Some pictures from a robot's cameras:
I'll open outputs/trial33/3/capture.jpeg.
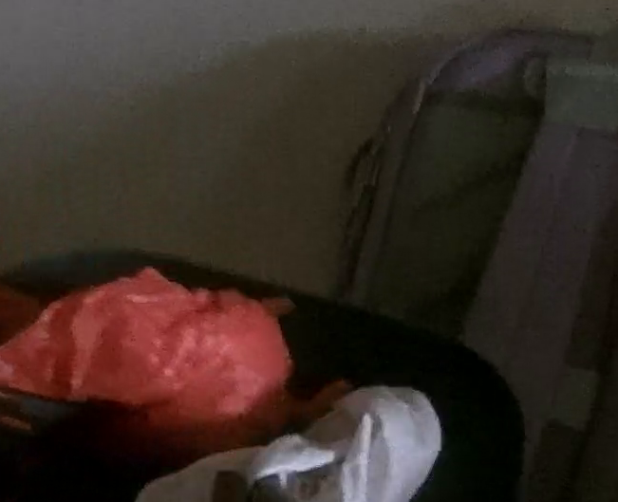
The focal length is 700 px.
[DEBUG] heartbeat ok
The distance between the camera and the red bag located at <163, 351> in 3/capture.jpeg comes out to 17.7 cm.
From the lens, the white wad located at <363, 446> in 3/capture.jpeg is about 15.1 cm away.
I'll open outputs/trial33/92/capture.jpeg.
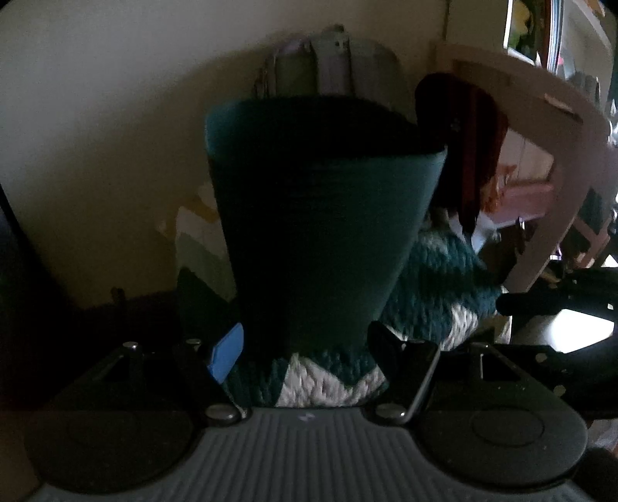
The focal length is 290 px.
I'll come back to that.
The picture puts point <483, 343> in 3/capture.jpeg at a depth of 38.4 cm.
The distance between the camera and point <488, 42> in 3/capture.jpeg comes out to 44.0 cm.
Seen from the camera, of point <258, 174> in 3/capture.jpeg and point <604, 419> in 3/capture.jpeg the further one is point <258, 174> in 3/capture.jpeg.
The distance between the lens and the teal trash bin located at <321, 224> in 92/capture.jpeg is 22.2 cm.
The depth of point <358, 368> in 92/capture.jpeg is 38.6 cm.
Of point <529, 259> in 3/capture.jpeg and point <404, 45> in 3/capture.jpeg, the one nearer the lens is point <529, 259> in 3/capture.jpeg.
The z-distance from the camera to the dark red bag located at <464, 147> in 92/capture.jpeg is 52.9 cm.
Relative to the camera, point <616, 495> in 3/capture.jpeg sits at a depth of 36.0 cm.
